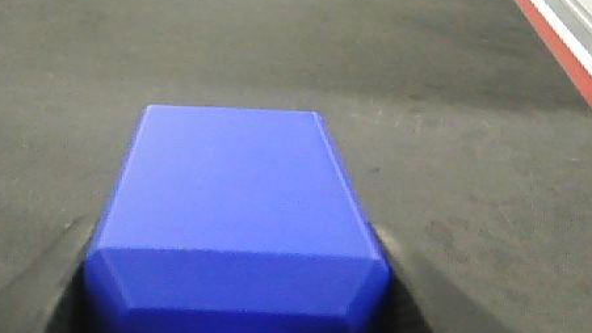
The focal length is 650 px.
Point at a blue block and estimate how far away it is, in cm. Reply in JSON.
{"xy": [238, 265], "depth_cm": 9.6}
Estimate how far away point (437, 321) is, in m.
0.09
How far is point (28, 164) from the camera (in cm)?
53.7
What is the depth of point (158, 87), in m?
0.67
